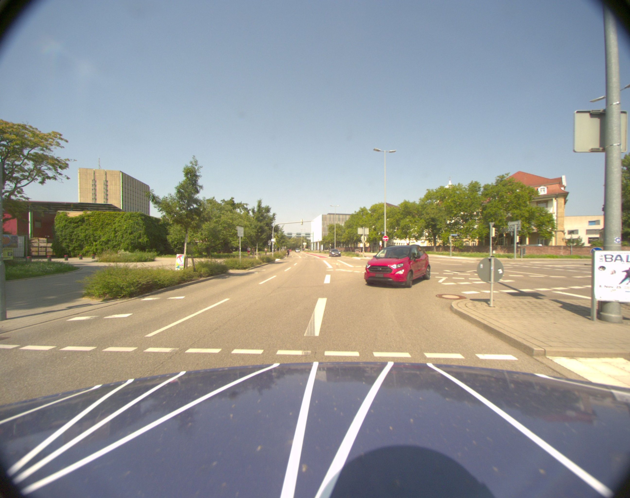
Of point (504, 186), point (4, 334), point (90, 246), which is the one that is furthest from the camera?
point (504, 186)

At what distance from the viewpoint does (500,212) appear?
159ft

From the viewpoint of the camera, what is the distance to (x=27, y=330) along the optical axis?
4.81 m

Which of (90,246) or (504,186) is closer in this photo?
(90,246)

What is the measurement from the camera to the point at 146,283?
764 cm

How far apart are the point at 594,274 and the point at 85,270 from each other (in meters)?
22.9

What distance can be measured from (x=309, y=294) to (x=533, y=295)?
748 cm

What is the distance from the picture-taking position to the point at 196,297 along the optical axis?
8.01 meters

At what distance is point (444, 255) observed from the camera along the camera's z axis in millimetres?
37837

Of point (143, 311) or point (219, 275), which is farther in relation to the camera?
point (219, 275)

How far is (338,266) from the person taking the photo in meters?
20.8

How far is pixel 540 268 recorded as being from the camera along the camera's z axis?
15028 mm

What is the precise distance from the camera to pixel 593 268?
3.95 metres

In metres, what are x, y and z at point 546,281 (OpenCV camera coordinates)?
(10.34, 1.35, 9.95)

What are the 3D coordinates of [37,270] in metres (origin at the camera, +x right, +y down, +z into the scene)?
(-14.10, 0.97, 11.17)

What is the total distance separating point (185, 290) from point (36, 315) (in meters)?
4.04

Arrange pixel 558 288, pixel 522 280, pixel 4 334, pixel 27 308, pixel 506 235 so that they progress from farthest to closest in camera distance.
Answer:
pixel 506 235
pixel 522 280
pixel 558 288
pixel 27 308
pixel 4 334

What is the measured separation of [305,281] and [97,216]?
3211cm

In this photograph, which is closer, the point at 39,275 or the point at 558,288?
the point at 558,288

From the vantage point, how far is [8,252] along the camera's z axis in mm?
11556

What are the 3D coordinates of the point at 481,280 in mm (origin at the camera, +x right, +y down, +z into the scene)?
(3723, 665, 4979)

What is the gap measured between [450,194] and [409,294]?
59929 millimetres

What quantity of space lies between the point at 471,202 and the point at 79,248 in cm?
7320
